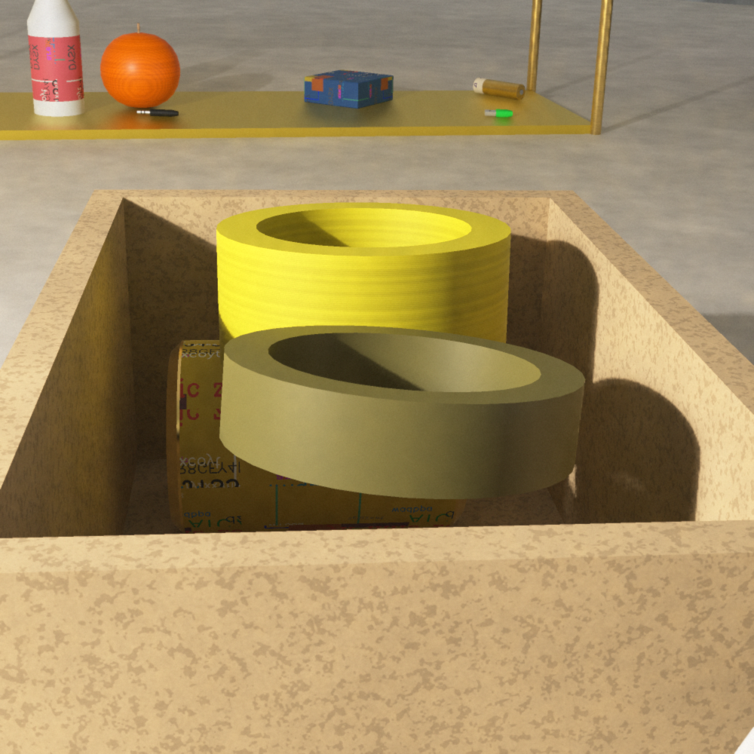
Looking at pixel 540,335 and pixel 399,510, the camera sits closer to pixel 399,510.
Of the two, pixel 240,354 and pixel 576,113, the one nearest the camera is pixel 240,354.
The distance between the camera and pixel 607,666 comes out to 24.2 cm.
The direct distance between pixel 576,113 and pixel 279,622 works out to 124.5 cm.
From the look of it, pixel 279,622 is 23.0 cm from the camera.
From the lens, pixel 248,586 is about 22.7 cm away.
Going straight from pixel 399,510 to pixel 248,586 covers 22.4 cm.
